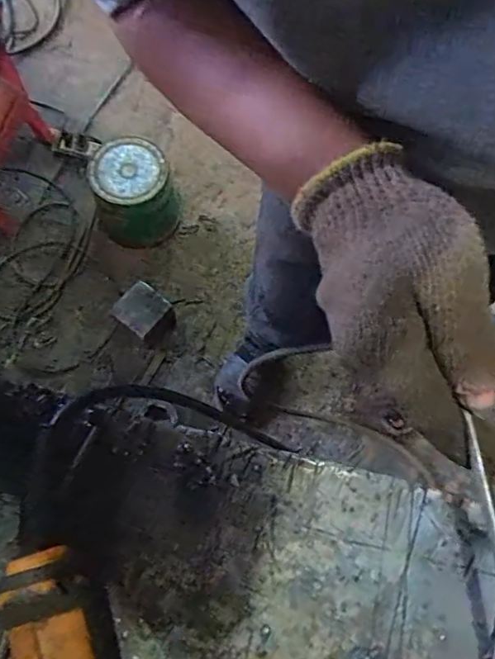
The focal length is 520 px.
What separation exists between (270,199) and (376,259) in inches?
14.08

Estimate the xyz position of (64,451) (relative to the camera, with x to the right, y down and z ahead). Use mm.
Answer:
(-87, 58, 247)

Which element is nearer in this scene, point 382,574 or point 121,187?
point 382,574

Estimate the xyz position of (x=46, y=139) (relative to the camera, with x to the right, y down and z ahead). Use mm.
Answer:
(-481, -455, 1245)

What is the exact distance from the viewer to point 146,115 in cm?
137.8

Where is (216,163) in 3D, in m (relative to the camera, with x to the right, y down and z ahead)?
(-0.080, -0.424, 1.328)

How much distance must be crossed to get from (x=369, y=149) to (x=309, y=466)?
0.154 metres

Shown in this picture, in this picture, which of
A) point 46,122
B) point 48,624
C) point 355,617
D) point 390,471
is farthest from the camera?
point 46,122

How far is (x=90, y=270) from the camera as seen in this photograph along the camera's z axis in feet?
4.042

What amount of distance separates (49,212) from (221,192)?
0.423 m

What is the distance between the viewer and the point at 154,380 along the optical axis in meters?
1.140

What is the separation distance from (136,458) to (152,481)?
0.043ft

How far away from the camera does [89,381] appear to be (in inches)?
43.64

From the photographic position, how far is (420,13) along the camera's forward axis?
0.223 m

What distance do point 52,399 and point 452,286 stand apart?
192 mm

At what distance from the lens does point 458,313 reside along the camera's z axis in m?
0.212

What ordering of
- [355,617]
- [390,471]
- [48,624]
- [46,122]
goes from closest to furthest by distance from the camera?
[48,624] → [355,617] → [390,471] → [46,122]

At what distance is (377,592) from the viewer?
23.8 cm

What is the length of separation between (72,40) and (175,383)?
989 millimetres

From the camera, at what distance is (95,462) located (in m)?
0.249

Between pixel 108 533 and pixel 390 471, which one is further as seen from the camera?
pixel 390 471

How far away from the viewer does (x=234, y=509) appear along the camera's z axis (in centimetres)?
24.7

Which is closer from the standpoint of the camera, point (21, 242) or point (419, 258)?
point (419, 258)
